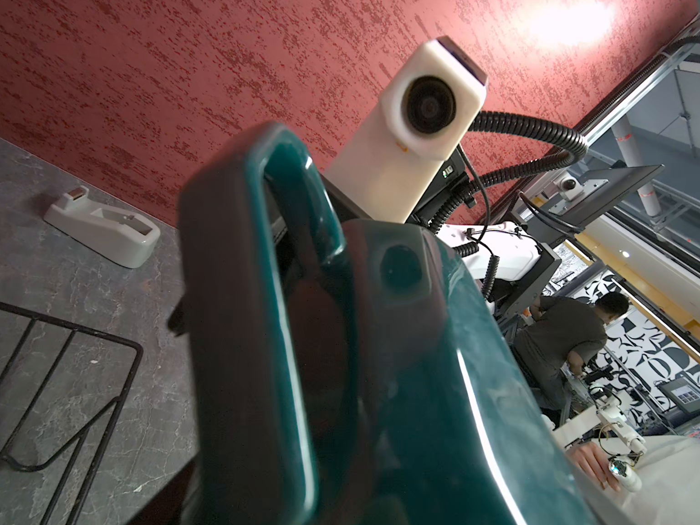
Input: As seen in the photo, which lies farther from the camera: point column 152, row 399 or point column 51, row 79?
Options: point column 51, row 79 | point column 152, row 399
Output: point column 51, row 79
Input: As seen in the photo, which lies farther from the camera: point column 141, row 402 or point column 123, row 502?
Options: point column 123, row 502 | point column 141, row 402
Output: point column 141, row 402
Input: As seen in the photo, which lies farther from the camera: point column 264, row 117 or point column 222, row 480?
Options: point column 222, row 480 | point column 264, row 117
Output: point column 264, row 117
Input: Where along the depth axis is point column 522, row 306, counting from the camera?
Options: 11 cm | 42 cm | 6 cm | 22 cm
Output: 42 cm
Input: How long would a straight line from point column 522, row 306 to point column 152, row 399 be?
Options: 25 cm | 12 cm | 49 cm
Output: 49 cm
